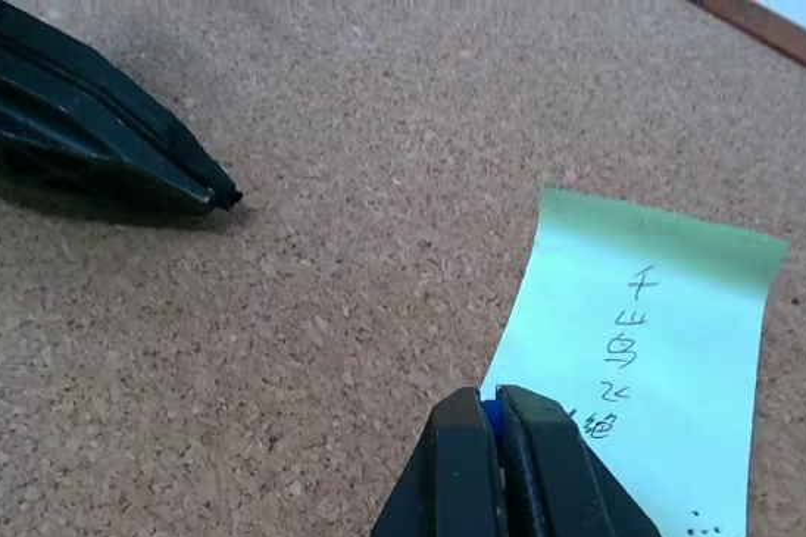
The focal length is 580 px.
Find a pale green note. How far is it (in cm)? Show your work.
Position in the image: (636, 322)
Edges: (500, 343), (754, 402)
Size in pixels = sqrt((754 - 500)**2 + (402 - 343)**2) = 261 px
Actual size ~ 5.8 cm
Depth = focal length * actual size / size in pixels = 580 * 5.8 / 261 = 12.9 cm
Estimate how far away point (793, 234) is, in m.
0.161
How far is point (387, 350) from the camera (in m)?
0.132
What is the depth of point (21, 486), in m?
0.110
